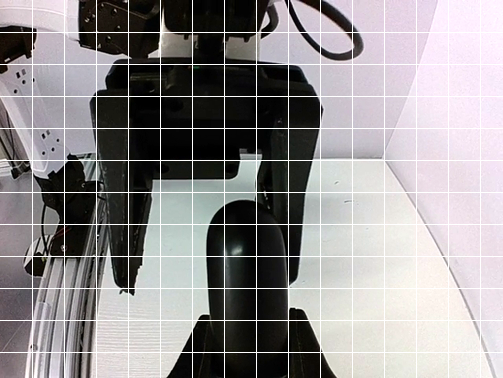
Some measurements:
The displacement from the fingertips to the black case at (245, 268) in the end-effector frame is 0.000 meters to the right, 0.039 meters up and 0.008 meters back.
